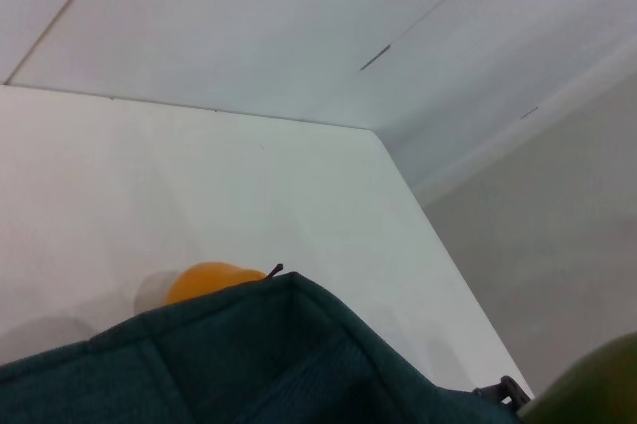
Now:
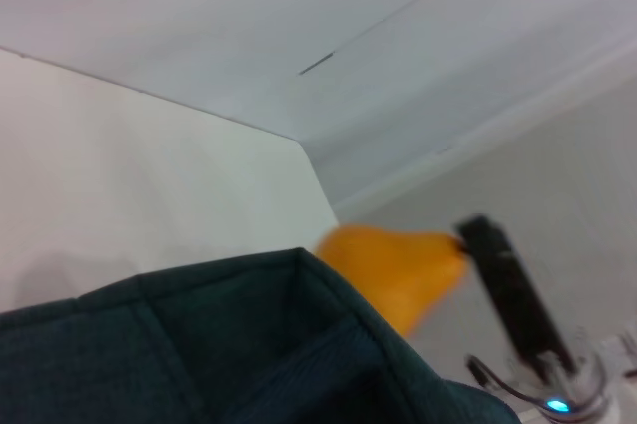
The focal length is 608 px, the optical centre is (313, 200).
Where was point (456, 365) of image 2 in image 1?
[566, 331]
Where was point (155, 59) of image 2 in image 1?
[223, 81]
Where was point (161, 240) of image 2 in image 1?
[246, 243]
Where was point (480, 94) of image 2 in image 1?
[555, 56]
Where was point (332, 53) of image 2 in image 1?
[388, 46]
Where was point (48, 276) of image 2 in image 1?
[151, 286]
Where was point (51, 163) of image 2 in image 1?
[144, 188]
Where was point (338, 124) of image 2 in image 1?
[408, 108]
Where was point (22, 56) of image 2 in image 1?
[110, 98]
